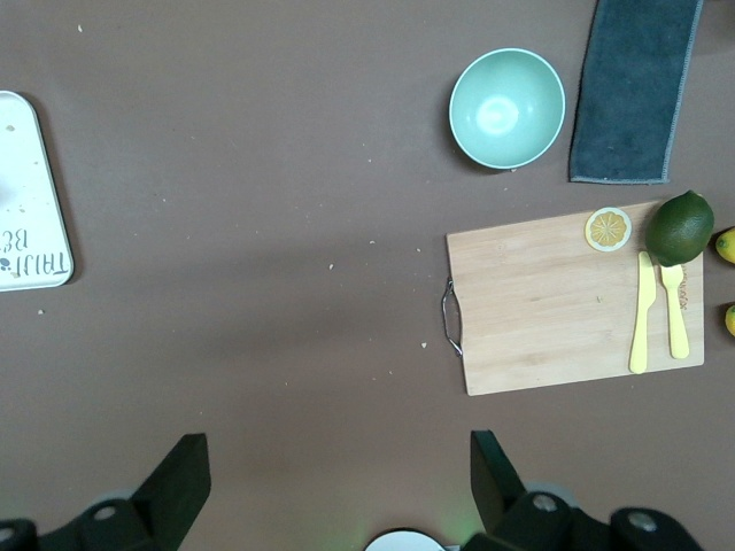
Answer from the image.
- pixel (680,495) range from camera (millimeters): 668
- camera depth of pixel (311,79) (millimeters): 568
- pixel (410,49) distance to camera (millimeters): 555
